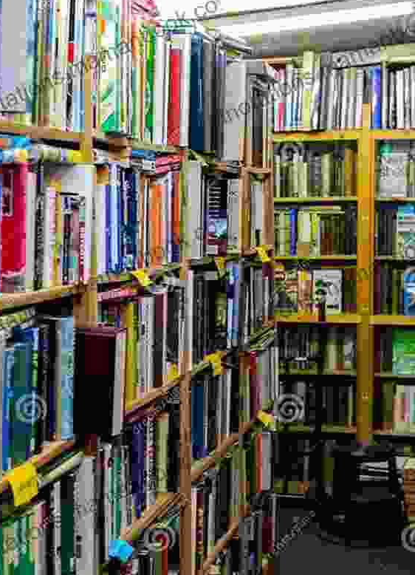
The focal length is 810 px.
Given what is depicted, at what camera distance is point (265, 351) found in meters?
3.71

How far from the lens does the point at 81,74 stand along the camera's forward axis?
6.12 ft

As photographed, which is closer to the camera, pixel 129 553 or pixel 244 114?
pixel 129 553

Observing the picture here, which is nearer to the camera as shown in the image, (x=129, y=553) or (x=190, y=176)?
(x=129, y=553)

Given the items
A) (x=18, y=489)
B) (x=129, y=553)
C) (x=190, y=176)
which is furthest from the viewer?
(x=190, y=176)

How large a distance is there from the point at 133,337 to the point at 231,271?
0.96 meters

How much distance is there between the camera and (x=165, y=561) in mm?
2498

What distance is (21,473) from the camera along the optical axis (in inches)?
62.3

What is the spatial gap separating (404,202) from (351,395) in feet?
3.97

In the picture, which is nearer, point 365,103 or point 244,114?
point 244,114

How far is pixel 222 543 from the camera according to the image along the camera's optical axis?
10.2 ft

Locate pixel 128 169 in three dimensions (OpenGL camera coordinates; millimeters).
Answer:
(-211, 316, -2168)

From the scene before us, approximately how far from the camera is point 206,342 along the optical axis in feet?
9.49

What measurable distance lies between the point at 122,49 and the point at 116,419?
93 cm

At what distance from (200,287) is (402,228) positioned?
7.67ft

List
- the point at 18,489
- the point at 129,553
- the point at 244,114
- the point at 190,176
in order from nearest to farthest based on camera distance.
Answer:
1. the point at 18,489
2. the point at 129,553
3. the point at 190,176
4. the point at 244,114

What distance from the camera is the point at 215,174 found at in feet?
9.92

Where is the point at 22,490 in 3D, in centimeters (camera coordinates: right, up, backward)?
(-36, -40, -158)

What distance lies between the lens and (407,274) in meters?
4.81

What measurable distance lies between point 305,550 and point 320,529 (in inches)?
12.9

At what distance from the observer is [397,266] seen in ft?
16.0

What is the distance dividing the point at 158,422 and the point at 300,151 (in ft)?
9.65

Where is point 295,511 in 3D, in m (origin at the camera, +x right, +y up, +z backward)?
(0.53, -1.35, -4.83)
